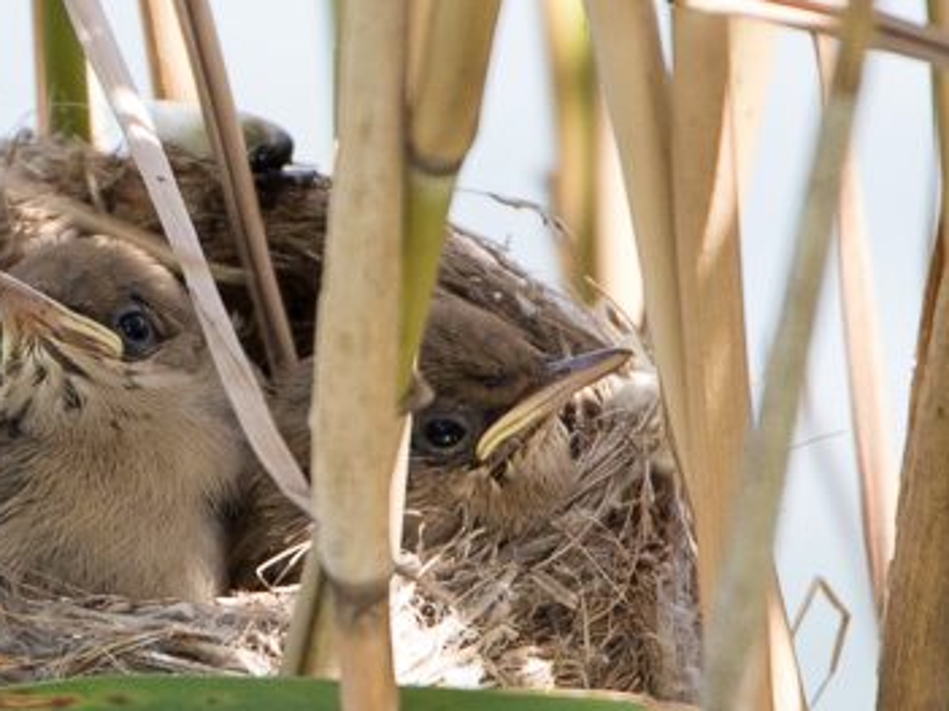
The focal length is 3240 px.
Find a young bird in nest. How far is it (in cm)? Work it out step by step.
Pixel: (450, 439)
Edges: (233, 550), (631, 355)
Span in the image = √((631 − 233)² + (550 − 355)²) = 443 px
Real span ≈ 5.1 cm
Depth = focal length × real span ÷ span in the image = 3240 × 5.1 ÷ 443 = 37.3 cm
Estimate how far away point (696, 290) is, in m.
0.242
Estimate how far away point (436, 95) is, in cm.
21.7
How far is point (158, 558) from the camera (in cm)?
38.1
